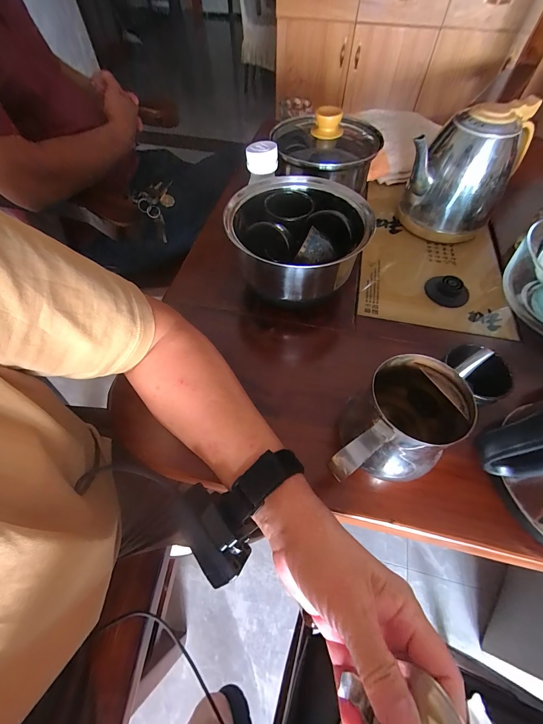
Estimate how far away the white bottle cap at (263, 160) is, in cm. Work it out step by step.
Edge pixels: (261, 140), (261, 175)
Actual size ≈ 4.5 cm
Size in pixels = 175 - 140 = 35 px
Focal length ≈ 290 px
Depth = focal length * actual size / size in pixels = 290 * 4.5 / 35 = 37.3 cm
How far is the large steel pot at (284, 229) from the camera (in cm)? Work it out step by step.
Edge pixels: (223, 226), (375, 226)
Actual size ≈ 18.2 cm
Size in pixels = 375 - 223 = 152 px
Depth = focal length * actual size / size in pixels = 290 * 18.2 / 152 = 34.7 cm
